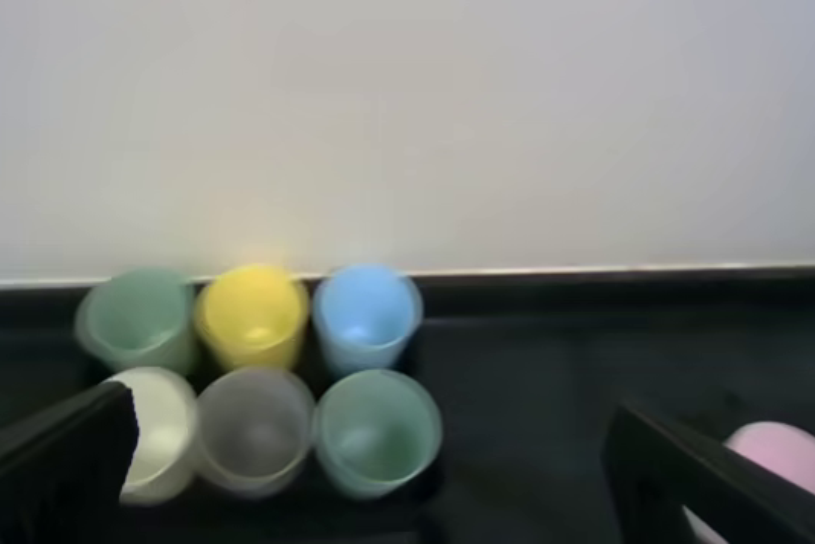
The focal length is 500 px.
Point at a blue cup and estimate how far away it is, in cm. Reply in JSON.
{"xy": [367, 314], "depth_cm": 38.7}
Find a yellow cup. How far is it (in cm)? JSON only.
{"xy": [252, 306], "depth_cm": 38.6}
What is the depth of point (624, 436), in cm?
8.3
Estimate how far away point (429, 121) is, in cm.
32.7
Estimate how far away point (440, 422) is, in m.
0.405
